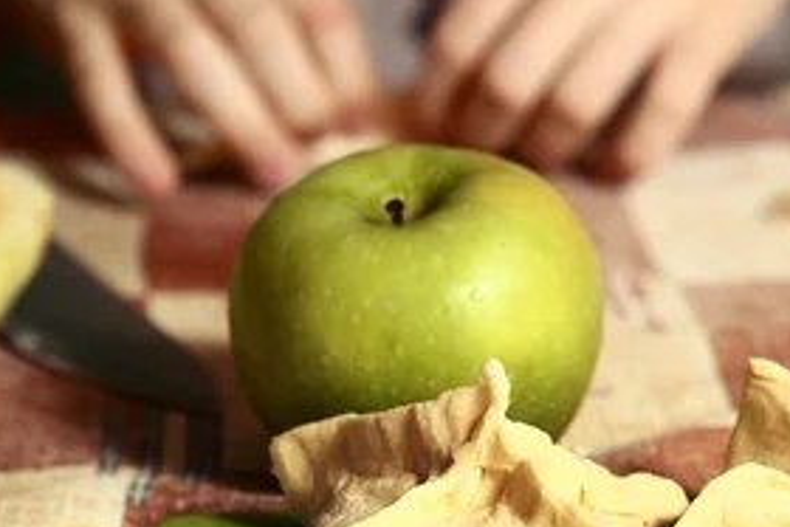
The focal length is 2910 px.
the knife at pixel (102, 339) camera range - 26.5 inches
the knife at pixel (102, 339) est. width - 0.8 inches
